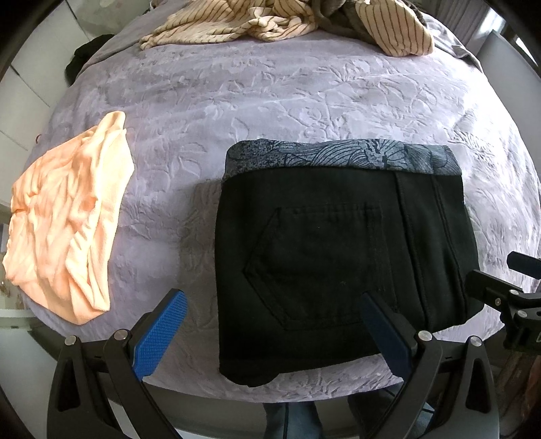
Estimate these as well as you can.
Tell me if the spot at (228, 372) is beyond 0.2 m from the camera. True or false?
False
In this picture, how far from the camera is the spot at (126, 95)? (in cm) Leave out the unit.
27.8
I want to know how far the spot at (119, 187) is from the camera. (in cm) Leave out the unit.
21.2
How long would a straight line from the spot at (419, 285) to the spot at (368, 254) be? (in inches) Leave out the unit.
2.3
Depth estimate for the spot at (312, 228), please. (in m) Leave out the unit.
0.160
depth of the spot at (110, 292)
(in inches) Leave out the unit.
7.4
